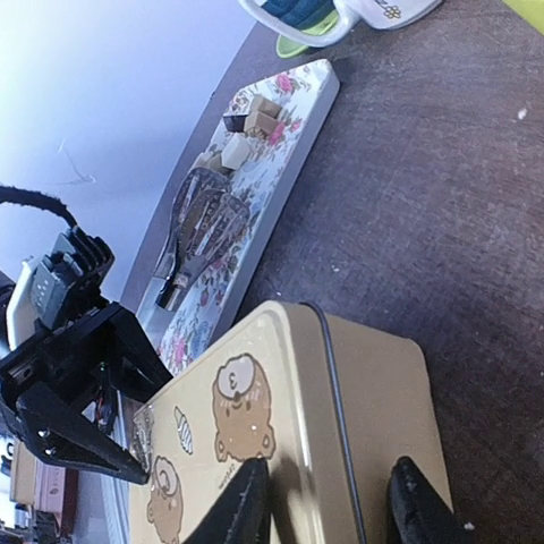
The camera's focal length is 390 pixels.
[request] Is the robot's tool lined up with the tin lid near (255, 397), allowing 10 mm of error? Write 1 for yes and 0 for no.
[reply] 0
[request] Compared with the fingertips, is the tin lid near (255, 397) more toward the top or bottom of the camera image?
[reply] top
